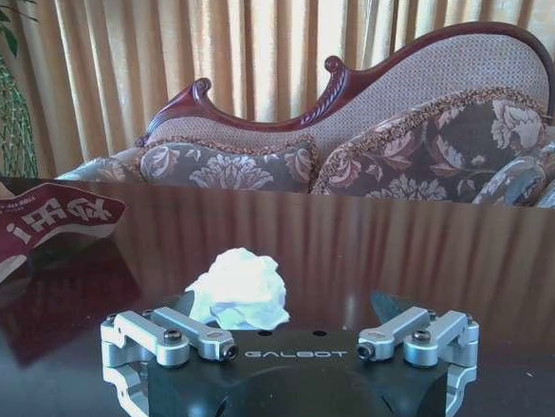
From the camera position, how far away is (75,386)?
181mm

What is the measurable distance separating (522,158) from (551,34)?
111.0cm

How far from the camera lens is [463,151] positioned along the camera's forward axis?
1219 millimetres

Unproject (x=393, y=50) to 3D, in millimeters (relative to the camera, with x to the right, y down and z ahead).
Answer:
(589, -804, 1910)

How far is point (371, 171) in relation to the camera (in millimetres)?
1282

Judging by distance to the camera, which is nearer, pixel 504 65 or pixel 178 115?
pixel 504 65

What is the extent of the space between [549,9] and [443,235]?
2.03m

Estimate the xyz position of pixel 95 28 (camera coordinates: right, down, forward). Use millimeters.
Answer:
(-1058, -1043, 2114)

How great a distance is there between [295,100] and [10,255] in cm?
195.5

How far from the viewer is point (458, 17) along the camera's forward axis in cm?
183.6

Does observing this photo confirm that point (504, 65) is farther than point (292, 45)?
No

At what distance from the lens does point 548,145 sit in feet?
3.86

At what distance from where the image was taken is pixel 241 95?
211.1cm

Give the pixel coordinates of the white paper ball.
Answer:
(239, 288)

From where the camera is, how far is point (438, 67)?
54.23 inches

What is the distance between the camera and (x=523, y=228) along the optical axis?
0.34 metres

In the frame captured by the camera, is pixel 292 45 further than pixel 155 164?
Yes

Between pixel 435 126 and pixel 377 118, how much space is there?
10.45 inches
